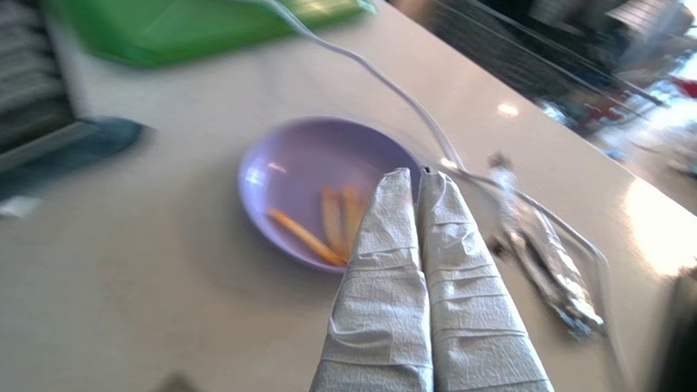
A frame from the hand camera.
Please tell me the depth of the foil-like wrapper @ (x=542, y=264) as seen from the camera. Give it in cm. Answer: 49.8 centimetres.
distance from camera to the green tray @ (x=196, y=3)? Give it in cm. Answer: 60.3 centimetres.
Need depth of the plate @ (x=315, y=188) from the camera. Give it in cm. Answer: 49.0 centimetres.
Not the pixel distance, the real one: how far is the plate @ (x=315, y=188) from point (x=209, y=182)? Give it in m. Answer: 0.107 metres.
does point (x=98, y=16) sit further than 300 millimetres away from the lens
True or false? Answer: True.
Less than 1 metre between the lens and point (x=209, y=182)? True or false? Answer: True.
